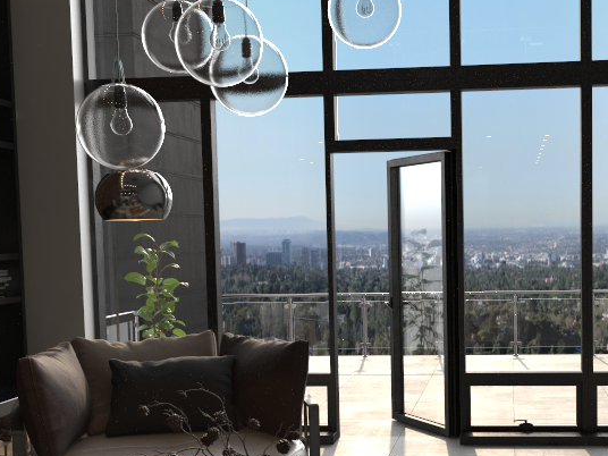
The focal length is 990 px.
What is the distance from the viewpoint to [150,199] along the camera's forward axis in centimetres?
421

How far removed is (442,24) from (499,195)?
1209 millimetres

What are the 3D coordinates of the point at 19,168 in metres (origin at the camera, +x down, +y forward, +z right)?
(-0.39, 7.08, -1.93)

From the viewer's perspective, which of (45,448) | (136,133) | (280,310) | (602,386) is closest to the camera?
(136,133)

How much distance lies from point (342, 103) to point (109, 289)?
2116 millimetres

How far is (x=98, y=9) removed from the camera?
7.25 meters

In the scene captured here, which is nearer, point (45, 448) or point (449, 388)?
point (45, 448)

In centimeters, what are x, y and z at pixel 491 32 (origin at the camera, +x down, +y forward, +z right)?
(-130, 668, 126)

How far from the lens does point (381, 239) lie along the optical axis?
24501 mm

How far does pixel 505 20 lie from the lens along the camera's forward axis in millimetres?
6668

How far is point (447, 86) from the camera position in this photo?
261 inches

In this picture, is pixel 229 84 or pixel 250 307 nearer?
pixel 229 84

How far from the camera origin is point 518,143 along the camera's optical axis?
261 inches

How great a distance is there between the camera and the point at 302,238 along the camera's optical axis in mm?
6945

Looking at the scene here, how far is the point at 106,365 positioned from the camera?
534 centimetres

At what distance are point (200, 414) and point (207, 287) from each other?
195cm

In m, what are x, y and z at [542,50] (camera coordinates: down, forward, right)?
(-1.18, 6.62, 1.59)

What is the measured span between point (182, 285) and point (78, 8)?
2.01m

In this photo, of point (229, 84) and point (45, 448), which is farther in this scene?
point (45, 448)

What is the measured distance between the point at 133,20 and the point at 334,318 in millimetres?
2495

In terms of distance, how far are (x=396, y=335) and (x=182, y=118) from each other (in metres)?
2.21

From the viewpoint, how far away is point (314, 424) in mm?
5006

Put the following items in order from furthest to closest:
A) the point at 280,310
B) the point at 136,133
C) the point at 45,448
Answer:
the point at 280,310 → the point at 45,448 → the point at 136,133
